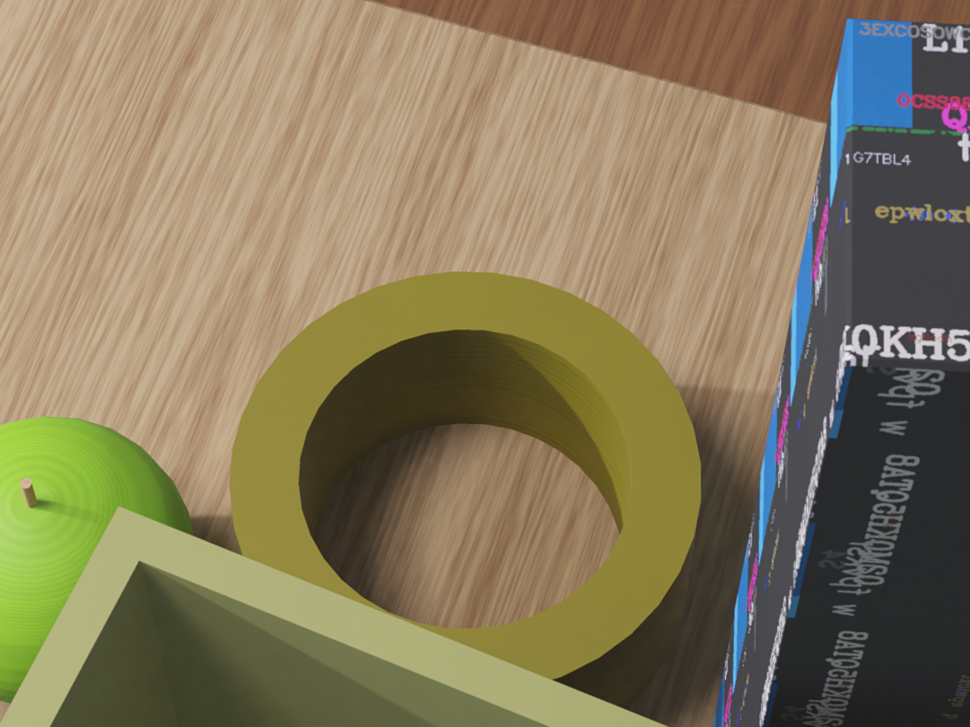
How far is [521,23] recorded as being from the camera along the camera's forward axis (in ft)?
6.018

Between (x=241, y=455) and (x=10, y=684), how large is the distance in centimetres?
7.3

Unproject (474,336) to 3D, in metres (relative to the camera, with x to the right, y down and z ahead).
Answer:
(-0.003, -0.006, 0.694)

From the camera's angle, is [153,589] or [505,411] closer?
[153,589]

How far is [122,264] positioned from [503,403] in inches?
4.27

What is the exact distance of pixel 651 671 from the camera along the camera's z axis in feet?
2.279

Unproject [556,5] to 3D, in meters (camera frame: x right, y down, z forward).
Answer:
(0.045, -0.223, 1.841)

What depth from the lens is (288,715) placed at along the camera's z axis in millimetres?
565

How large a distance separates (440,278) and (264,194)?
85mm

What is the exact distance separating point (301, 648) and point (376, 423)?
0.190 meters

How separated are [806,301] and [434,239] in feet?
0.910

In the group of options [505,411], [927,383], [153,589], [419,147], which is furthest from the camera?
[419,147]

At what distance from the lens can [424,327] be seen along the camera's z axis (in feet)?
2.268

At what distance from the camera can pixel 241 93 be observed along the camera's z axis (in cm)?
78.0

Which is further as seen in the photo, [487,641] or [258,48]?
[258,48]

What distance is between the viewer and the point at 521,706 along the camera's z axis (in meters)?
0.515

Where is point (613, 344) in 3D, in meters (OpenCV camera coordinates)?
(0.030, -0.004, 0.689)

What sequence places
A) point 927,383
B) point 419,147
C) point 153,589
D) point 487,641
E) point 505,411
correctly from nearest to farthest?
point 927,383 < point 153,589 < point 487,641 < point 505,411 < point 419,147

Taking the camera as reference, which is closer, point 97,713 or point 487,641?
point 97,713

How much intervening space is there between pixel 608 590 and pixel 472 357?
0.074 metres

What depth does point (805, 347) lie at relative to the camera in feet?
1.596

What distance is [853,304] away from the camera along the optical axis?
1.374ft

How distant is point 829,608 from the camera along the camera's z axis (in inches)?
19.23
